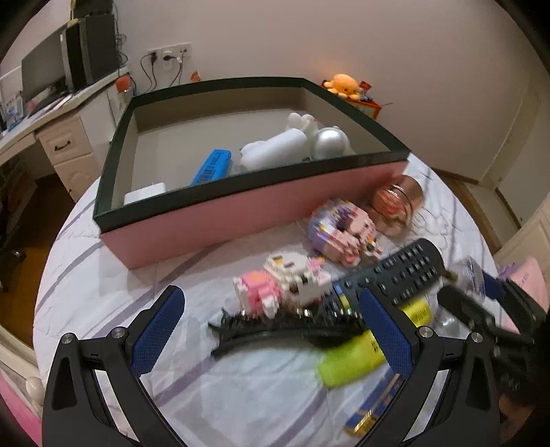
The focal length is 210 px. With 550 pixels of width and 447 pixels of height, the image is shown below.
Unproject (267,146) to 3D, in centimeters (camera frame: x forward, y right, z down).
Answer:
(15.1, -0.1, -5.9)

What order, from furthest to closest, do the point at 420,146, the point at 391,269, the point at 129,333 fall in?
the point at 420,146 > the point at 391,269 > the point at 129,333

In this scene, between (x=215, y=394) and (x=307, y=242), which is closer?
(x=215, y=394)

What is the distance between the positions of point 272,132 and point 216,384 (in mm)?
270

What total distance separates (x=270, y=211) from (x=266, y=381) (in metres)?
0.114

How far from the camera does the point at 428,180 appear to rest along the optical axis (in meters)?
0.246

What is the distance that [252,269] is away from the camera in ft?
0.477

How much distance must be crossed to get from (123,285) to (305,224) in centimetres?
15.2

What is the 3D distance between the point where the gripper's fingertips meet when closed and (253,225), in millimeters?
44

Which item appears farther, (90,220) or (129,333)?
(90,220)

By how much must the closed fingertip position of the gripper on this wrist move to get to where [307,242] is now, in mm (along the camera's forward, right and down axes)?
(33, 30, -22)

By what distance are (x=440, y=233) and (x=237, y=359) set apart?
24.0 centimetres

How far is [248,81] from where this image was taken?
0.264 meters

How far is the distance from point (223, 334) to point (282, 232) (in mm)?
90

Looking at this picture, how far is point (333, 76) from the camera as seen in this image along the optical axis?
3.129ft

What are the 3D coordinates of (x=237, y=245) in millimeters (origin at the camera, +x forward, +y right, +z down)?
(156, -23, 15)

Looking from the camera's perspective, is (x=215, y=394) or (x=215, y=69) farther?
(x=215, y=69)

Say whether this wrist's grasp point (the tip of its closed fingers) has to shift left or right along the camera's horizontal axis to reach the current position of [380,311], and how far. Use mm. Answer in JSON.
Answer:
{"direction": "right", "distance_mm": 51}

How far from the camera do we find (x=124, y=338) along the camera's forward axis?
0.058 metres

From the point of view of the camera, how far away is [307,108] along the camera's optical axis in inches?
12.30

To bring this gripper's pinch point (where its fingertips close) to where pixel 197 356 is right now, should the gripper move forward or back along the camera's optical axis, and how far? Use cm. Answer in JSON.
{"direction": "back", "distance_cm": 2.6}

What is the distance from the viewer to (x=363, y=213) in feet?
0.525

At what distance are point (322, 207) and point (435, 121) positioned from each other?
1832mm

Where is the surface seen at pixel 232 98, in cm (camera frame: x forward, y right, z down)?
(27.1, -5.4, -18.8)

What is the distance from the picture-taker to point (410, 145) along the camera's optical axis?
136.1 centimetres

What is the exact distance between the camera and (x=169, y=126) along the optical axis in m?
0.251

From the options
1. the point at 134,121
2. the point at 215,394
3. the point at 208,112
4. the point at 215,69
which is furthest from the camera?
the point at 215,69
